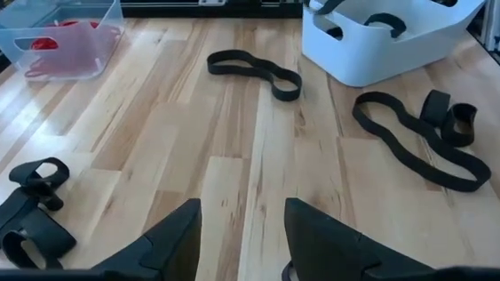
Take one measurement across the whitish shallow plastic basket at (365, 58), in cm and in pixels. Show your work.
True size ~ 20.0 cm
Opposite edges: (302, 43), (456, 43)
Size in the image = 456 - 302 = 154 px
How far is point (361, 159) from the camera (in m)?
0.290
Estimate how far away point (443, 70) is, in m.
0.382
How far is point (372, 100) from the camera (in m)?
0.348
